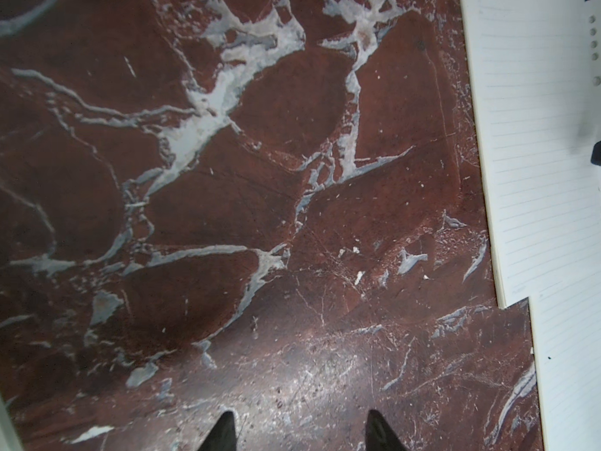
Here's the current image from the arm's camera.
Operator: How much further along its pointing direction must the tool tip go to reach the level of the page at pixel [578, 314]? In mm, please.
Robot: The page at pixel [578, 314]: 145 mm.
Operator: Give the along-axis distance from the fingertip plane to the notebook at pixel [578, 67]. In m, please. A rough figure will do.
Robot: Around 0.22 m forward.
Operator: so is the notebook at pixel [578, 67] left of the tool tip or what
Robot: No
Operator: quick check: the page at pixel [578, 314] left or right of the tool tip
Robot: I'd say right.
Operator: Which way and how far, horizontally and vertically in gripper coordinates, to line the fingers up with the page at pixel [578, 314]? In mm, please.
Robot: It's 248 mm right and 69 mm down.
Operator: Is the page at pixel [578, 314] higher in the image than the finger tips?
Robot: Yes.
